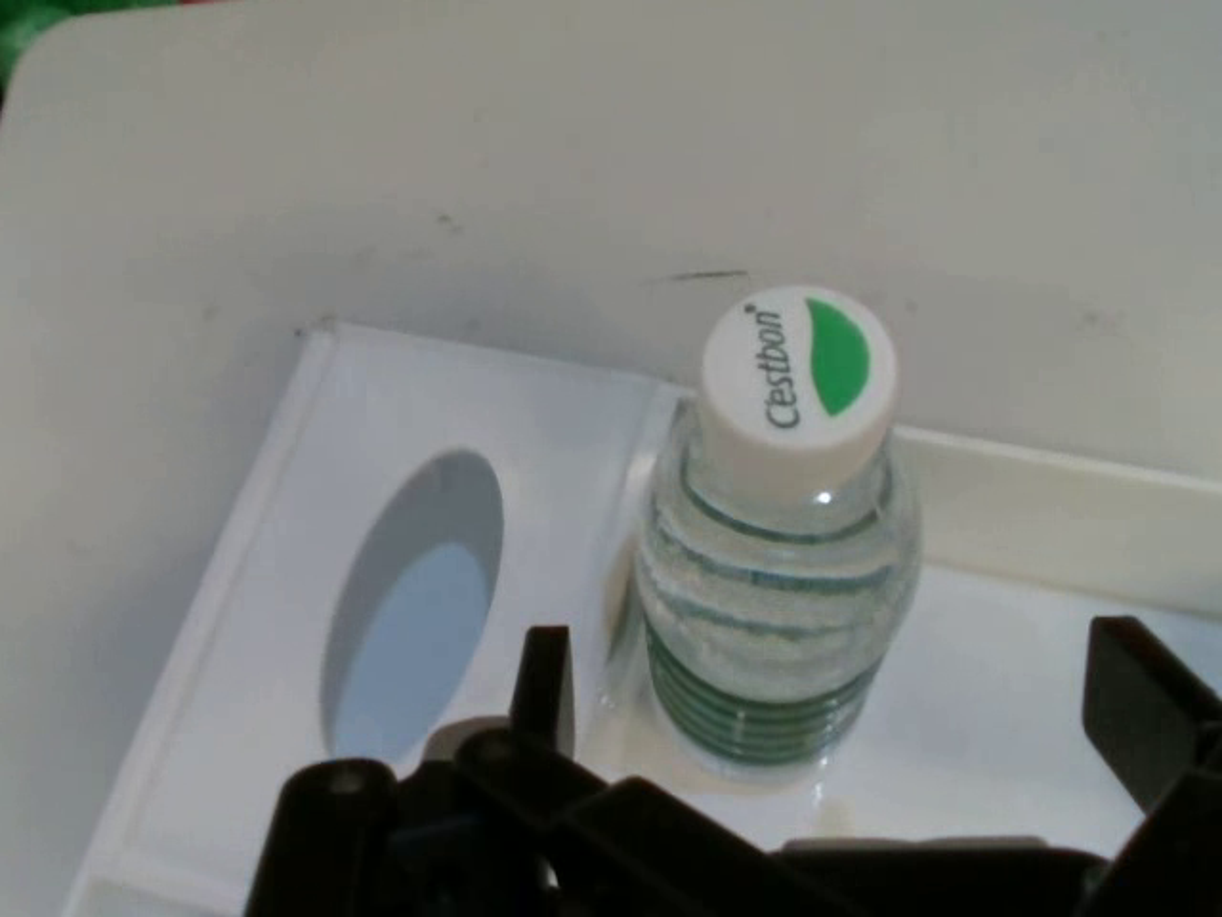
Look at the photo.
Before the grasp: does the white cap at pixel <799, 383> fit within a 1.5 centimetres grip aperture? Nope
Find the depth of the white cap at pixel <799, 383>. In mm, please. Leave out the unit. 181
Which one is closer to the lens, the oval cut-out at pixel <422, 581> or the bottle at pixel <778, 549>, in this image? bottle
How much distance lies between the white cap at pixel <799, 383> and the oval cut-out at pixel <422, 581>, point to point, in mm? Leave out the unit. 217
